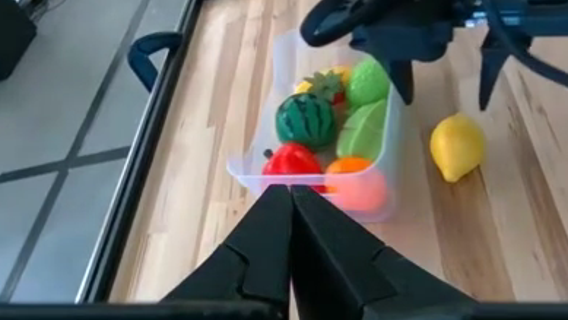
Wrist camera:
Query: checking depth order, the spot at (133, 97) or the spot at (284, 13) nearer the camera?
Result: The spot at (284, 13).
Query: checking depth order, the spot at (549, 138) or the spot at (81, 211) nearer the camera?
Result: The spot at (549, 138).
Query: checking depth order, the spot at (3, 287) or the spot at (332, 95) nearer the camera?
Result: The spot at (332, 95).
